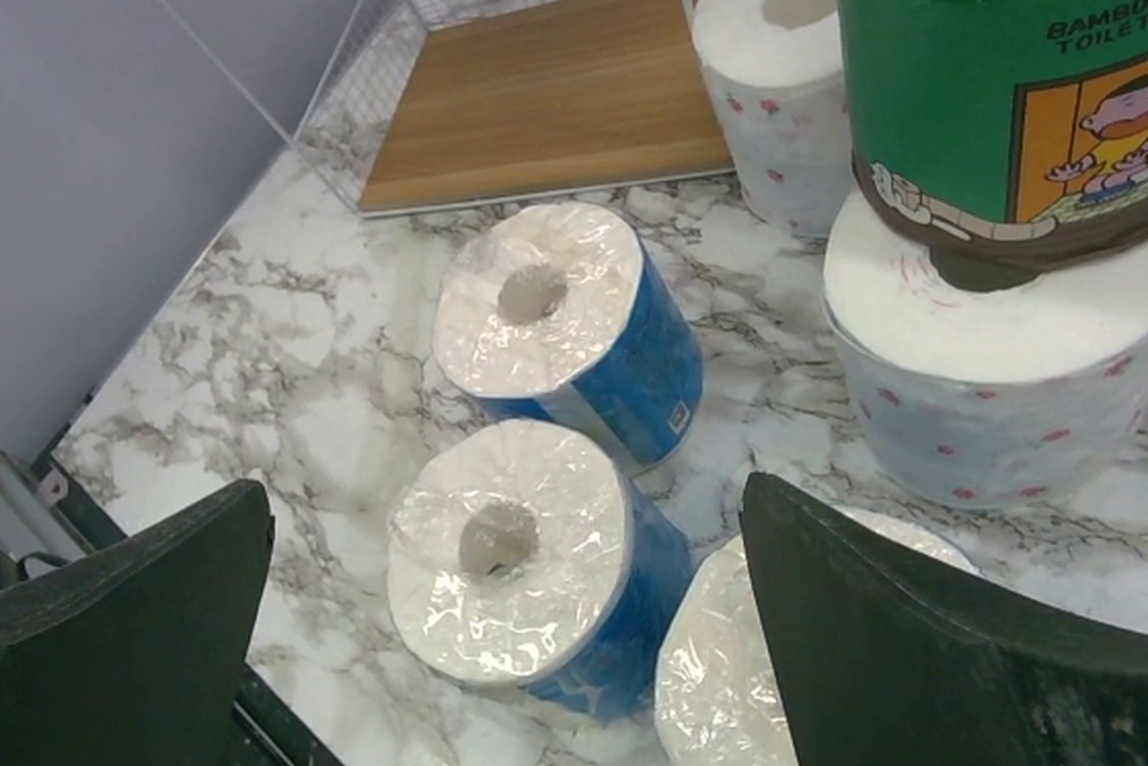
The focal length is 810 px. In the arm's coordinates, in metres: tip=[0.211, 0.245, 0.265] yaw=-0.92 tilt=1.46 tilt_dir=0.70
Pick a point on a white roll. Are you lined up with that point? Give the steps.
White roll: pixel (764, 17)
Going straight down, the gripper lands at: (711, 675)
Offset right in the image ≈ 0.070 m
Offset up in the image ≈ 0.288 m
Image right, in the arm's axes = (cos(yaw), sin(yaw)) = (cos(-0.92), sin(-0.92)) = (0.606, -0.796)
Image up, in the arm's axes = (-sin(yaw), cos(yaw)) = (0.796, 0.606)
Move = offset right × image right + offset up × image up = 0.070 × (0.606, -0.796) + 0.288 × (0.796, 0.606) = (0.272, 0.119) m
New position = tip + move = (0.211, 0.245) + (0.272, 0.119) = (0.483, 0.364) m
Length of the move = √(0.272² + 0.119²) = 0.297 m
Lined up (within 0.02 m)? 0.297 ≥ 0.02, so no
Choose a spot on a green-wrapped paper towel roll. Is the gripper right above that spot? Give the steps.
Green-wrapped paper towel roll: pixel (1015, 21)
Going straight down, the gripper lands at: (711, 675)
Offset right in the image ≈ 0.120 m
Offset up in the image ≈ 0.111 m
Image right, in the arm's axes = (cos(yaw), sin(yaw)) = (cos(-0.92), sin(-0.92)) = (0.606, -0.796)
Image up, in the arm's axes = (-sin(yaw), cos(yaw)) = (0.796, 0.606)
Move = offset right × image right + offset up × image up = 0.120 × (0.606, -0.796) + 0.111 × (0.796, 0.606) = (0.161, -0.028) m
New position = tip + move = (0.211, 0.245) + (0.161, -0.028) = (0.372, 0.217) m
Length of the move = √(0.161² + (-0.028)²) = 0.163 m
Lined up (within 0.02 m)? 0.163 ≥ 0.02, so no
